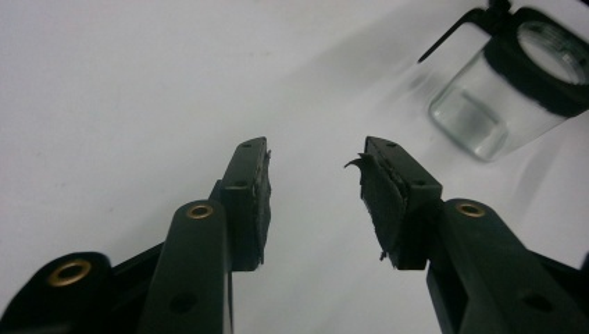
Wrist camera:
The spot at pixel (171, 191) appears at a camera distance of 0.185 meters.
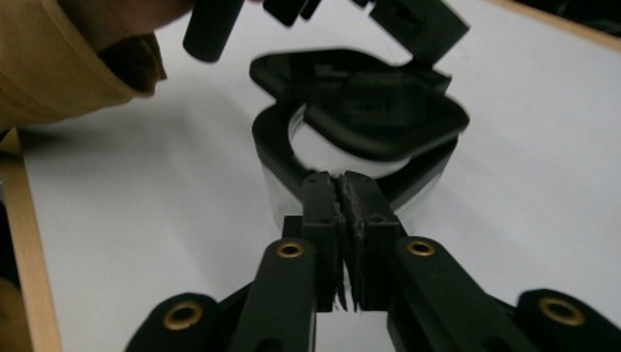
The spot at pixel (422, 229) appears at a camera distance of 0.195 meters.
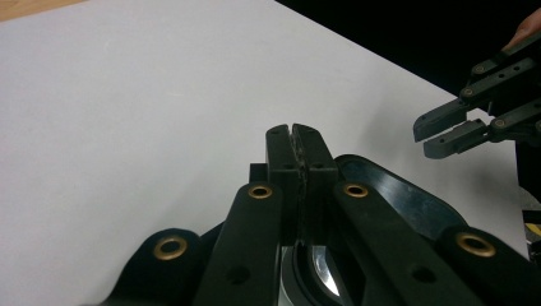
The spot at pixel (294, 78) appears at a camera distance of 0.319 meters.
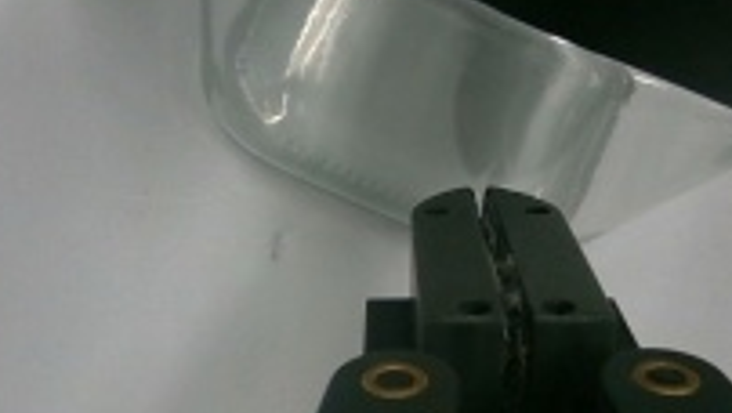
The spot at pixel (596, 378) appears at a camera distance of 0.079 meters.
